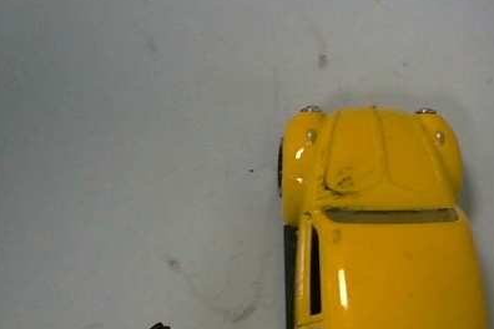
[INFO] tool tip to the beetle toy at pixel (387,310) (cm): 1.0
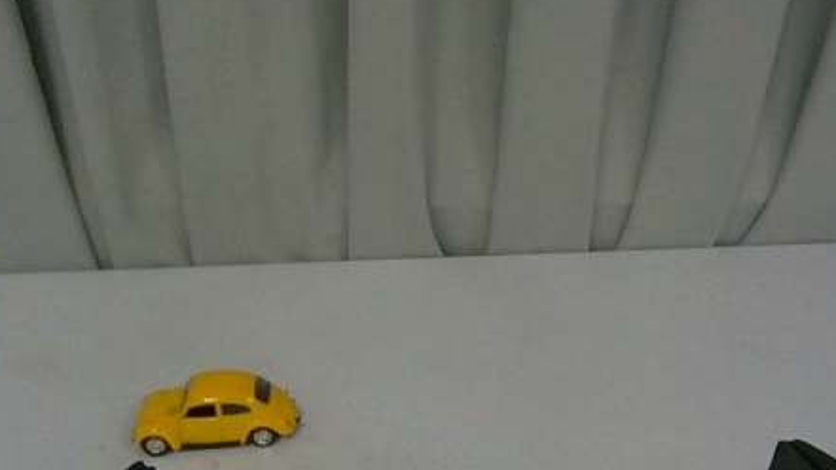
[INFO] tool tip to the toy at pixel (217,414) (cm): 37.4
